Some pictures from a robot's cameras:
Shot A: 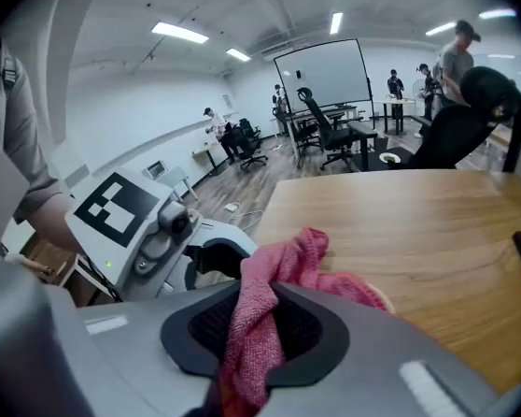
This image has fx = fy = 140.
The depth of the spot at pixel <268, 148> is 4.11 metres.
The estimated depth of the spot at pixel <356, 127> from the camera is 0.67 metres.
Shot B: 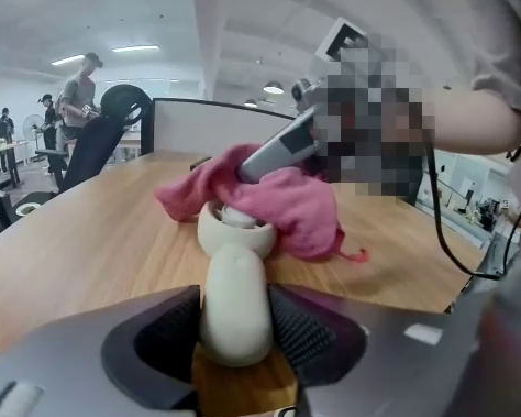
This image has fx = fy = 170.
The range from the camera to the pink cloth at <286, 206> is 0.16 metres.
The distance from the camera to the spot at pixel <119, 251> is 0.12 metres.
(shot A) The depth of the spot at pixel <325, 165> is 2.10 metres.
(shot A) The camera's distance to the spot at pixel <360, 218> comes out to 0.19 metres.
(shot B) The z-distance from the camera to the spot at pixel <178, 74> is 3.76 metres.
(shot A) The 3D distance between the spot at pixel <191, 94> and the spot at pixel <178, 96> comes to 0.54 metres.
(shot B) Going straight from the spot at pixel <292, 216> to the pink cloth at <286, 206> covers 0.01 metres.
